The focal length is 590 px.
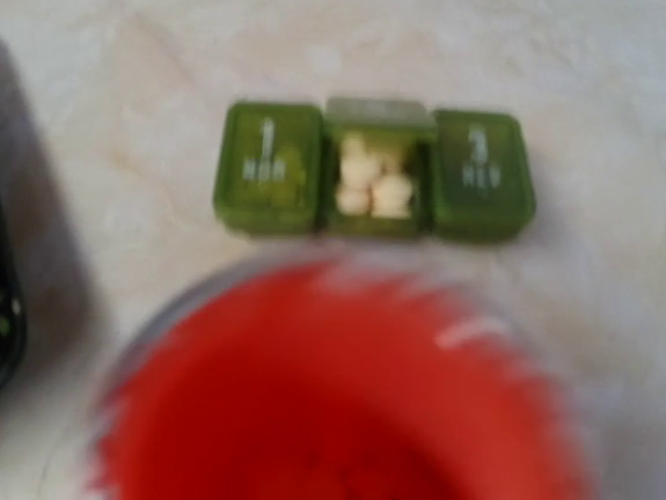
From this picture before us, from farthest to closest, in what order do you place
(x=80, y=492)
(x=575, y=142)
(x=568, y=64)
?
(x=568, y=64), (x=575, y=142), (x=80, y=492)

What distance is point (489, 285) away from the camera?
16.9cm

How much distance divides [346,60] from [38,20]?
144 millimetres

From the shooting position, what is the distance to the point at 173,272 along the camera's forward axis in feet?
0.57

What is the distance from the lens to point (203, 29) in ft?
0.76

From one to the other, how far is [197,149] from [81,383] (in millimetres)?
86

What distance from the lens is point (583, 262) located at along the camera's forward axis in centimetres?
17.2

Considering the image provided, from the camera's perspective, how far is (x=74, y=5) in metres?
0.25

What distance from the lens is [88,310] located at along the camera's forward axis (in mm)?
166

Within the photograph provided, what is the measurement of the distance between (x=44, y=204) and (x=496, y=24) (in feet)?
0.62

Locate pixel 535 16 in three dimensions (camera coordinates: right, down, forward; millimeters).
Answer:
(87, -100, 236)

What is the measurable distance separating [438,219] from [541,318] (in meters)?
0.04

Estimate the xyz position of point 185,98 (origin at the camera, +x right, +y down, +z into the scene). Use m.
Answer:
(-0.054, -0.056, 0.211)

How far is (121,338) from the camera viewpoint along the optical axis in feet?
0.53

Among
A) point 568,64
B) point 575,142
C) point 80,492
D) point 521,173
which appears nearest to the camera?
point 80,492

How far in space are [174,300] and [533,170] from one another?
123 mm

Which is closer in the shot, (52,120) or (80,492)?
(80,492)

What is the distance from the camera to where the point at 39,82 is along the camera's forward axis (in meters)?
0.22

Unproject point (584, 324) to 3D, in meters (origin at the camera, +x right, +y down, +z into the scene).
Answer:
(0.072, 0.022, 0.162)

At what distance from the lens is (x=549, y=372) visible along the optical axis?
0.507 feet

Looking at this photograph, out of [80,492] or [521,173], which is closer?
[80,492]

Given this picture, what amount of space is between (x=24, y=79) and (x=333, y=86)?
12.7 centimetres

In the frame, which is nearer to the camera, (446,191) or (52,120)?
(446,191)
